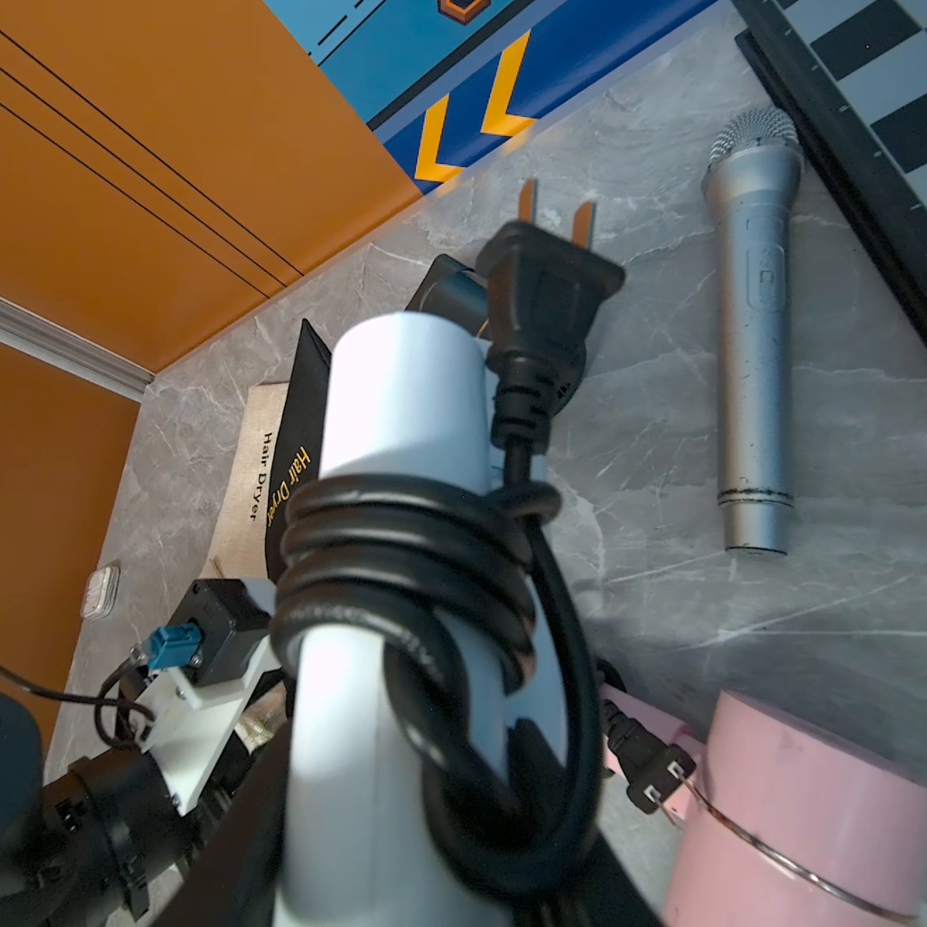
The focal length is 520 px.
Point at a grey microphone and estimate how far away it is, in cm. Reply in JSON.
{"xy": [752, 178], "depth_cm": 27.9}
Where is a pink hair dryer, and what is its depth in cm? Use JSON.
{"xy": [803, 819], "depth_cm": 17.0}
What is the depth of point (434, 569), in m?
0.070
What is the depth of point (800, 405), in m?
0.268
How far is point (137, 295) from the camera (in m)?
0.742
